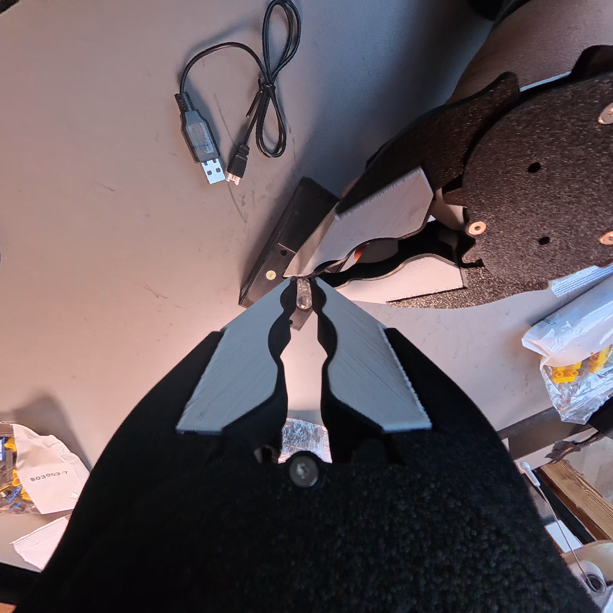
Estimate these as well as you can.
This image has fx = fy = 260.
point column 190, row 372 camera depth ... 7.9cm
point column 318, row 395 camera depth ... 29.3cm
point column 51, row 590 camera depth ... 4.1cm
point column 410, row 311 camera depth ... 25.9cm
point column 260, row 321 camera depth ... 10.0cm
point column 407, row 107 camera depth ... 17.6cm
